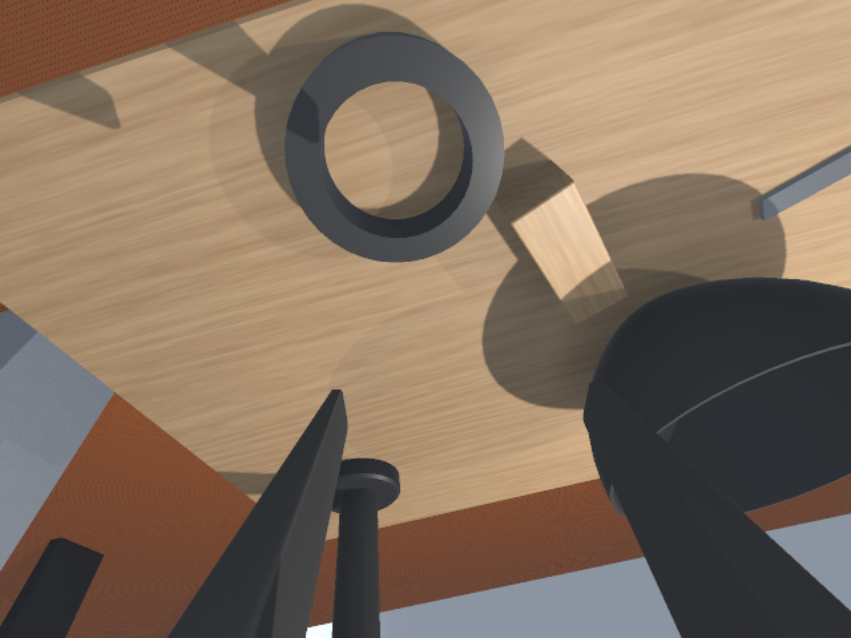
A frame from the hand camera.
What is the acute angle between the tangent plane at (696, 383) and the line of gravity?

~2 degrees

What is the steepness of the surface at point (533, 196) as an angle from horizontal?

~90 degrees

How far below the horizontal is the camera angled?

~49 degrees

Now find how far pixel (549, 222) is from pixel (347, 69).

~0.123 m

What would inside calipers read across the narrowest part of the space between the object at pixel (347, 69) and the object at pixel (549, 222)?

~0.011 m

